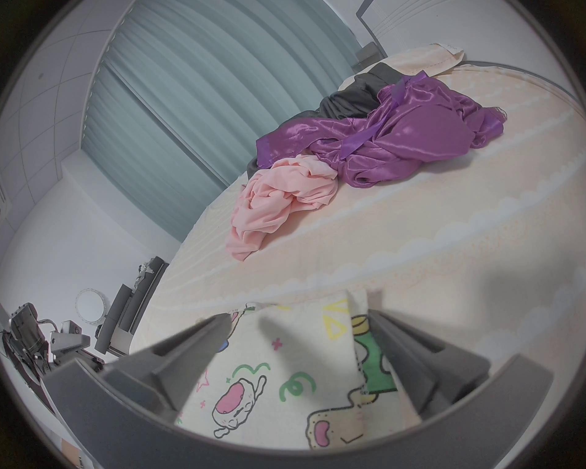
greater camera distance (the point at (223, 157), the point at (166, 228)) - The point at (166, 228).
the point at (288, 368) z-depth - 7.5cm.
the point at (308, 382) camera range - 6.4cm.
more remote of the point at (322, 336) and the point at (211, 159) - The point at (211, 159).
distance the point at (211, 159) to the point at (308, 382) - 176.8cm.
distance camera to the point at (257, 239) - 23.2cm.
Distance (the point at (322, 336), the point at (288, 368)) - 2.8cm.
